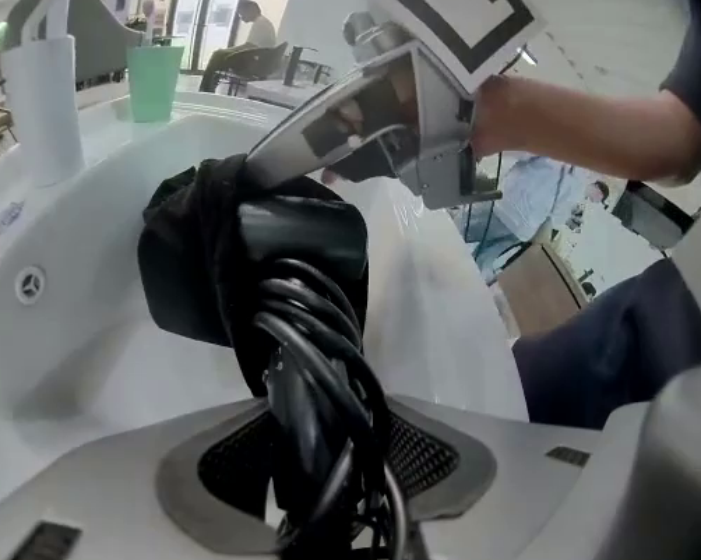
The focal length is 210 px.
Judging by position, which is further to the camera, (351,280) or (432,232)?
(432,232)

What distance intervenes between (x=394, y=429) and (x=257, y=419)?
63 millimetres

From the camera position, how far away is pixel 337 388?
3.33 inches

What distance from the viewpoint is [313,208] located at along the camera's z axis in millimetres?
111

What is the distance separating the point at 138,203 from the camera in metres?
0.154

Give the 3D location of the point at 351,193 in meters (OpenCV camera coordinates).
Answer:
(0.003, -0.123, 0.290)

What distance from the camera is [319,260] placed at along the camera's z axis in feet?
0.366

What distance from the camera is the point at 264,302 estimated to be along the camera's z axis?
0.098 m

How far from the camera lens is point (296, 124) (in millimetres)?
98

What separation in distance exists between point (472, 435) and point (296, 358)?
0.077 meters

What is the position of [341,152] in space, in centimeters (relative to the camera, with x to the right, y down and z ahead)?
(-0.4, -7.3, 11.1)

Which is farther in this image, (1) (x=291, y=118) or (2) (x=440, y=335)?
(2) (x=440, y=335)

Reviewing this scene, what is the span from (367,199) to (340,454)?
0.281 m

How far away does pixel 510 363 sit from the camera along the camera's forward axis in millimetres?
128

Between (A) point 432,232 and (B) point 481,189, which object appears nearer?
(B) point 481,189

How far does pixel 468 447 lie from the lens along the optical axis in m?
0.054

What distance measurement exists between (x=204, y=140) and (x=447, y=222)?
34.2 centimetres

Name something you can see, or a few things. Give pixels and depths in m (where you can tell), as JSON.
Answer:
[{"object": "bag", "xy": [186, 268]}, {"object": "sink", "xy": [4, 351]}, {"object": "hair dryer", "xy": [288, 393], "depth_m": 0.087}]
